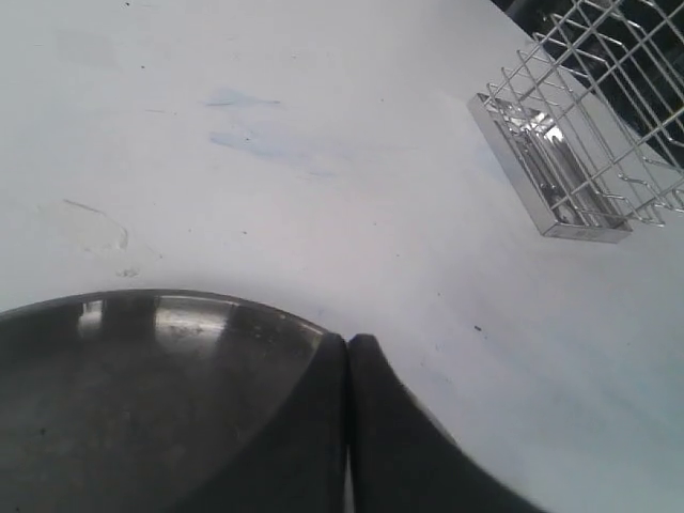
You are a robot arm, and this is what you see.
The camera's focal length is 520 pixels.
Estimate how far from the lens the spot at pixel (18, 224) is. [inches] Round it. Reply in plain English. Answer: Roughly 9 in.
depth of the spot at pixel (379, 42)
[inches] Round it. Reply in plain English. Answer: It's about 20 in away.
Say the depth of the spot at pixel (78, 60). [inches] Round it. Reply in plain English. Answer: Estimated at 12 in.
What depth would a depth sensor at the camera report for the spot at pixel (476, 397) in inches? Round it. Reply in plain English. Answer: 11 in or so.
